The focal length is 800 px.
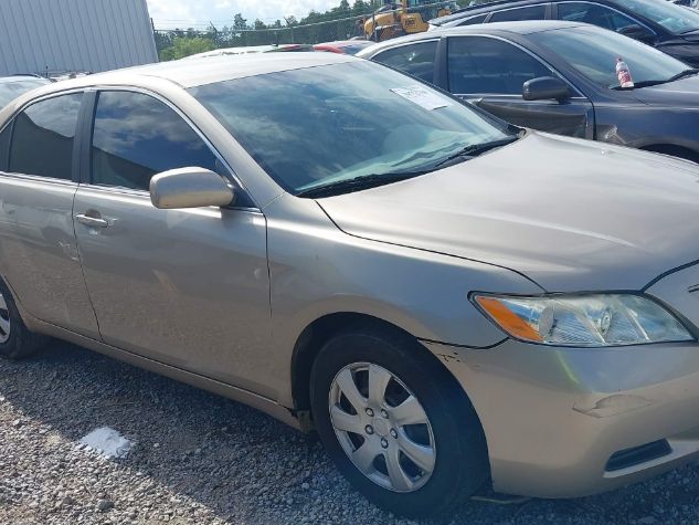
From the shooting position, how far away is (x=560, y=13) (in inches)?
334

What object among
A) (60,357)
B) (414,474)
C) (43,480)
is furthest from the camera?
(60,357)

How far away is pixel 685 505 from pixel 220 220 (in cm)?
196

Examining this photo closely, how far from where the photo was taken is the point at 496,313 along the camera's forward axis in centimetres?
238

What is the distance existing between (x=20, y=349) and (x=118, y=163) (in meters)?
1.61

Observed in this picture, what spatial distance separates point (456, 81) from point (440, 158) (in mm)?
3024

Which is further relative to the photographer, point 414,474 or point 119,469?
point 119,469

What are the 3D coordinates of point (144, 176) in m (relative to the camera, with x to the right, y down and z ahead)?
(-0.88, -0.37, 3.47)

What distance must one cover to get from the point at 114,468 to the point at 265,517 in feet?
2.82

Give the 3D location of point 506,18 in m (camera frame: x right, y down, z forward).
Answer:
(1.70, -2.64, 8.82)

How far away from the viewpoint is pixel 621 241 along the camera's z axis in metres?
2.52

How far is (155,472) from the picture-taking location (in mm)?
3381

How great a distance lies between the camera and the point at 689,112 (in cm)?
500

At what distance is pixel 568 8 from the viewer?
847 centimetres

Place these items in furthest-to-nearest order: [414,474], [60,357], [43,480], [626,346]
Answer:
[60,357] → [43,480] → [414,474] → [626,346]

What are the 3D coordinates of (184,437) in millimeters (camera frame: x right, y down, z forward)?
(-750, 796, 3635)

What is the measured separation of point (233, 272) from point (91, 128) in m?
1.27

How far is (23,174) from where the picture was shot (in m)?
4.14

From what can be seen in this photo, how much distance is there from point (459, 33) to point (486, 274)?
165 inches

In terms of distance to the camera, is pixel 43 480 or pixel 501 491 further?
pixel 43 480

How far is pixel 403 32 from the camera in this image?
24.9 meters

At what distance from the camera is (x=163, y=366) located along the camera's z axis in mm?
3562

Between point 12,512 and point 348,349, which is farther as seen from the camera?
point 12,512
